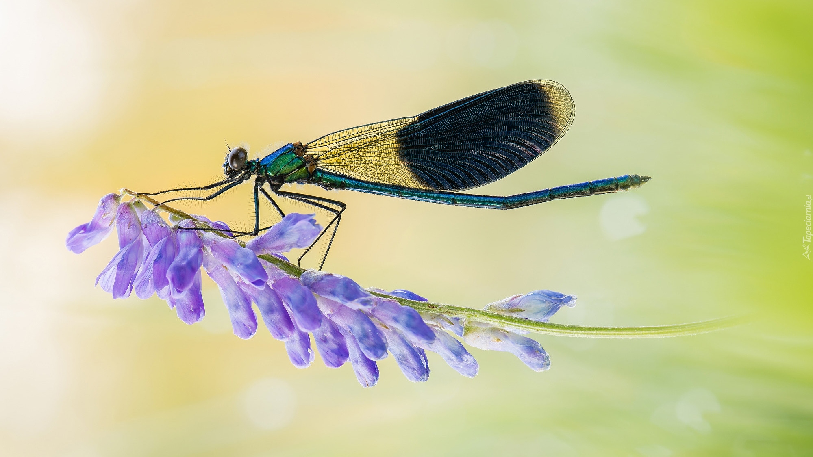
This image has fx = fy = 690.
(1) Measure the green flower stem at pixel <492, 315> for me, longest side.
Solution: It measures roughly 6.0 cm.
(2) How far away from the viewer does the green flower stem at pixel <492, 315> sit?
Solution: It's roughly 7.0 cm from the lens.
(3) Depth to the purple floret at pixel <94, 225>, please.
Solution: Around 7.9 cm.
